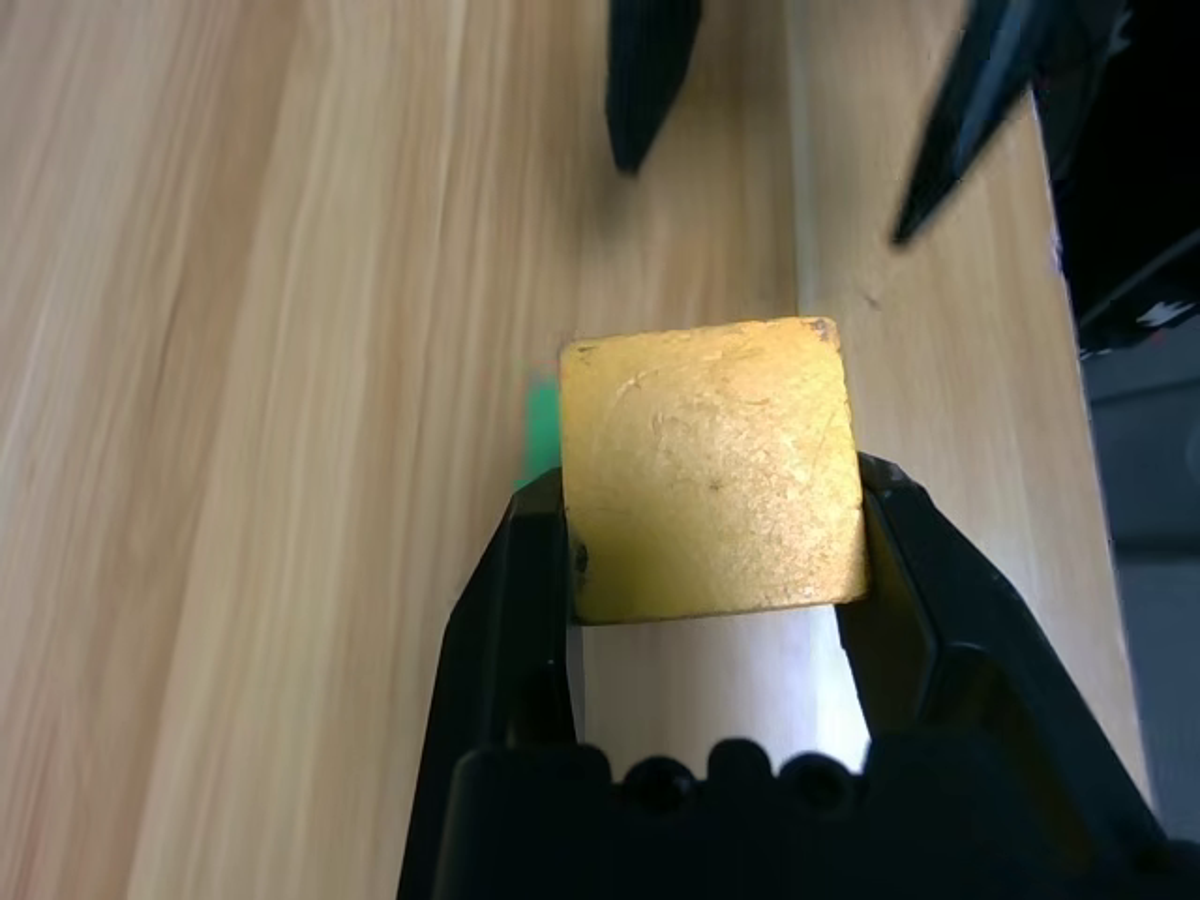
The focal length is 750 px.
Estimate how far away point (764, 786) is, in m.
0.061
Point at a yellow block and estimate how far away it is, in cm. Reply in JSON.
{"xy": [715, 488], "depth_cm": 10.3}
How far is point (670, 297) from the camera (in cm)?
27.4
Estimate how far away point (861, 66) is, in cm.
29.1
